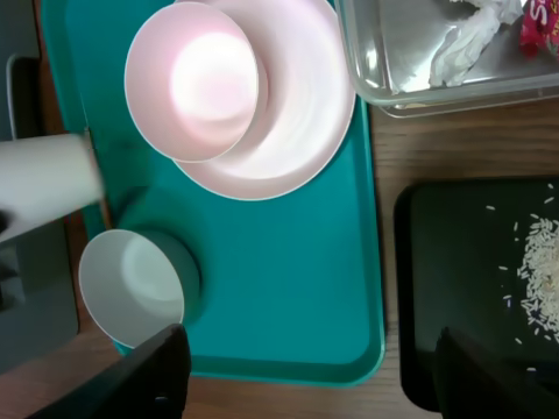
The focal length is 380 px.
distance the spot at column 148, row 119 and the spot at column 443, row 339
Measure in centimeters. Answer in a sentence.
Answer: The distance of the spot at column 148, row 119 from the spot at column 443, row 339 is about 30.7 cm.
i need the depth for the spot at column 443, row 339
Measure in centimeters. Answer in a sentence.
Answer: From the lens, the spot at column 443, row 339 is about 8.9 cm away.
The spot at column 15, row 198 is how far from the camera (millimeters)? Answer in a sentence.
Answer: In this image, the depth of the spot at column 15, row 198 is roughly 274 mm.
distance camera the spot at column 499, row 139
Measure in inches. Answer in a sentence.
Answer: The camera sees the spot at column 499, row 139 at a depth of 10.7 in.
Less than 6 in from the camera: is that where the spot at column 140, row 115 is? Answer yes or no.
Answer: No.
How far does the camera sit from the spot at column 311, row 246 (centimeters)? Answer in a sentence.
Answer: The spot at column 311, row 246 is at a depth of 34.2 cm.
